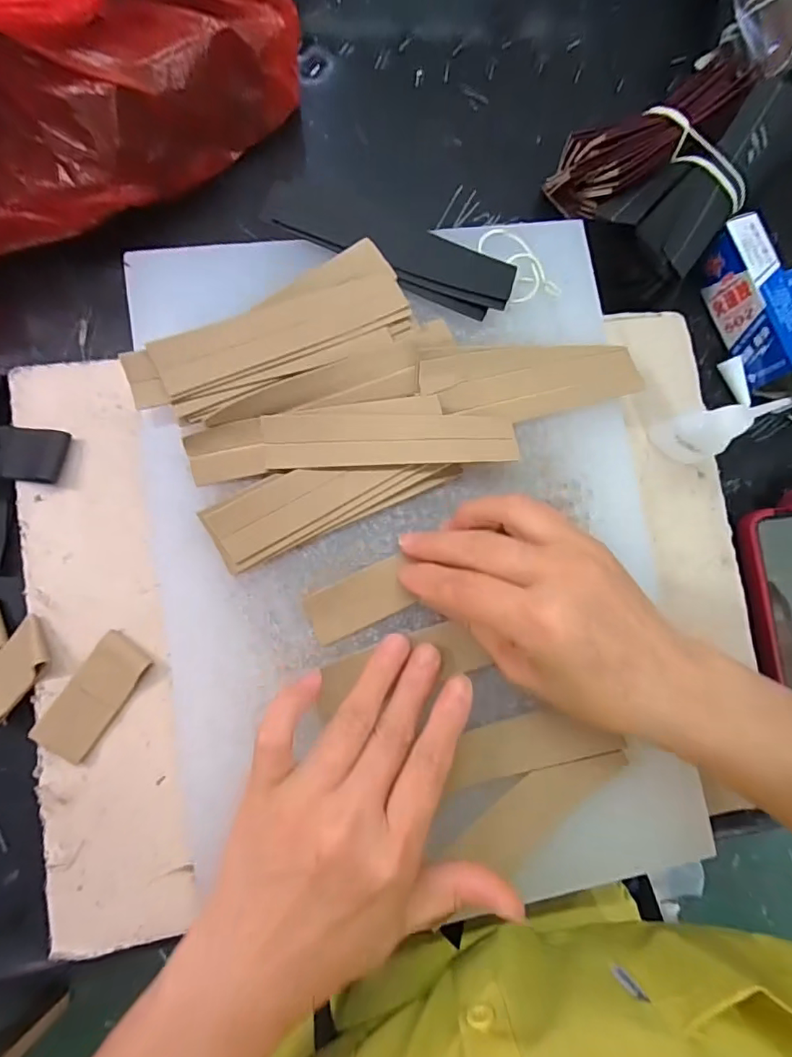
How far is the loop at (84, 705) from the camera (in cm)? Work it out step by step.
Edge pixels: (134, 642), (51, 753)
Physical span ≈ 6.9 cm
Span in pixels = √((134 - 51)² + (753 - 642)²) = 139 px
Focal length ≈ 510 px
Depth = focal length × physical span / span in pixels = 510 × 6.9 / 139 = 25.3 cm
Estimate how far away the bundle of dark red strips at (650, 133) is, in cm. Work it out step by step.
Edge pixels: (545, 198), (749, 68)
Physical span ≈ 15.8 cm
Span in pixels = √((749 - 545)² + (198 - 68)²) = 242 px
Depth = focal length × physical span / span in pixels = 510 × 15.8 / 242 = 33.3 cm
